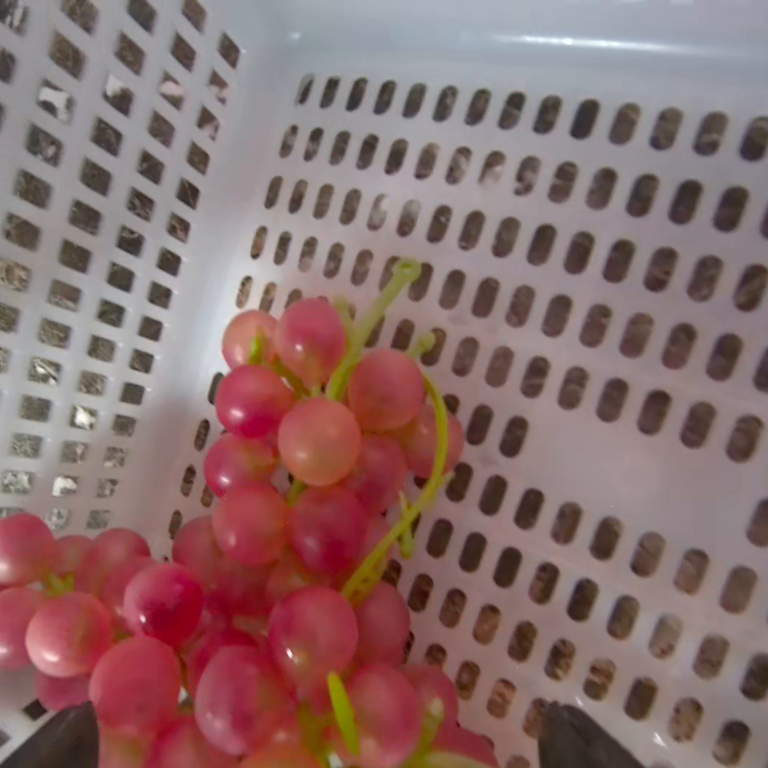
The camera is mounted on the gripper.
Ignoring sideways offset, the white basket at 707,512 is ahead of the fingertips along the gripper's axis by 3.6 cm.
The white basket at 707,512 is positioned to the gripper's right.
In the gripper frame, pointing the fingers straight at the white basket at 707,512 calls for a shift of 9.3 cm to the right and 2.4 cm up.
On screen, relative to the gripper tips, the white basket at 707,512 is higher.
